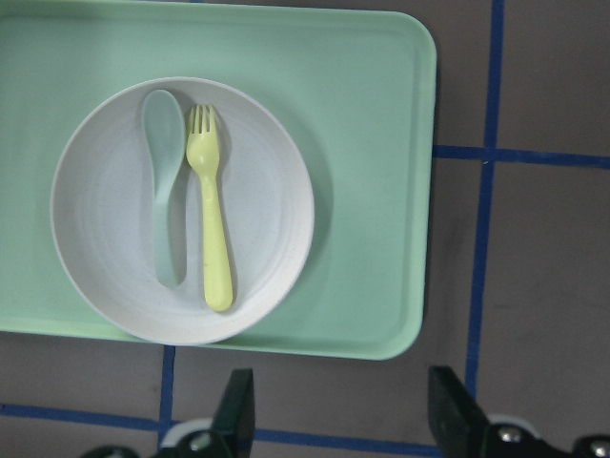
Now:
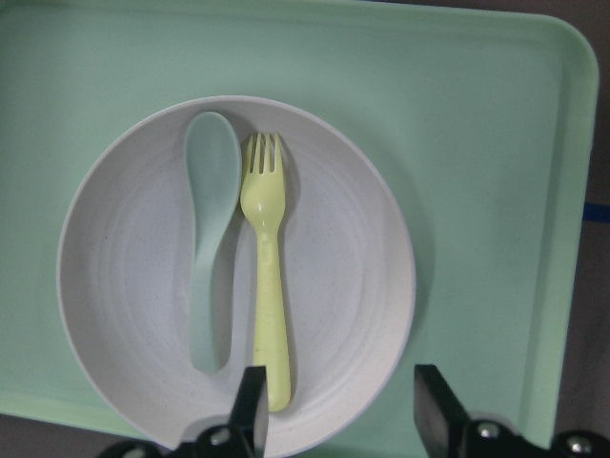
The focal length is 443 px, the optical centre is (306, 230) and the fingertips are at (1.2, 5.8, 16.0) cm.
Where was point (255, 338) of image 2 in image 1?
[204, 256]
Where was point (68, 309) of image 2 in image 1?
[60, 242]
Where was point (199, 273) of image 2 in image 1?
[158, 212]
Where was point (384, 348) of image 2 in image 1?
[297, 257]
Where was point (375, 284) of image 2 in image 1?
[290, 212]
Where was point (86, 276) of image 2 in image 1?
[72, 220]
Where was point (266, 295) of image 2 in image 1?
[210, 224]
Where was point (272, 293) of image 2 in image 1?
[214, 222]
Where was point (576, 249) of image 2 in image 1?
[428, 178]
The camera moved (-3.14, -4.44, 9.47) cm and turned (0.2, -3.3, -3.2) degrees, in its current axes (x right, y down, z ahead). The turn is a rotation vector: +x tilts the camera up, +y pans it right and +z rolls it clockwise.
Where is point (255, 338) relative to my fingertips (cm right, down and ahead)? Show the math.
Match in image 1: (204, 256)
Lens distortion: small
Corrected for the turn = (204, 256) rotated by (-0.2, 3.3, 3.2) degrees = (229, 252)
Disparity in y = 252 - 338 = -86 px
Pixels from centre = 252 - 230 = 22 px
Depth = (focal length * move down - pixels from centre * move ahead) / disparity = (443 * (-4.44) - 22 * 9.47) / (-86) = (-1966.92 - 208.34) / (-86) = -2175.26 / (-86) = 25.3 cm
Right of the camera = (x - centre x) * depth / focal length = (255 - 306) * 25.3 / 443 = -2.9 cm
Down from the camera = (y - centre y) * depth / focal length = (338 - 230) * 25.3 / 443 = 6.2 cm
From the fingertips = (right, down, depth) - fingertips = (-2.9, 6.2, 25.3) - (1.2, 5.8, 16.0) = (-4.1, 0.4, 9.3) cm
Is that point where the fingertips would close? no
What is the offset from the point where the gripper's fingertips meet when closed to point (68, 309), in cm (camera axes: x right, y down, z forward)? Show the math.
Match in image 1: (60, 242)
Lens distortion: small
Corrected for the turn = (60, 242) rotated by (-0.2, 3.3, 3.2) degrees = (92, 231)
Disparity in y = 231 - 309 = -78 px
Pixels from centre = 231 - 230 = 1 px
Depth = (focal length * move down - pixels from centre * move ahead) / disparity = (443 * (-4.44) - 1 * 9.47) / (-78) = (-1966.92 - 9.47) / (-78) = -1976.39 / (-78) = 25.3 cm
Right of the camera = (x - centre x) * depth / focal length = (68 - 306) * 25.3 / 443 = -13.6 cm
Down from the camera = (y - centre y) * depth / focal length = (309 - 230) * 25.3 / 443 = 4.5 cm
From the fingertips = (right, down, depth) - fingertips = (-13.6, 4.5, 25.3) - (1.2, 5.8, 16.0) = (-14.8, -1.3, 9.3) cm
Is that point where the fingertips would close? no
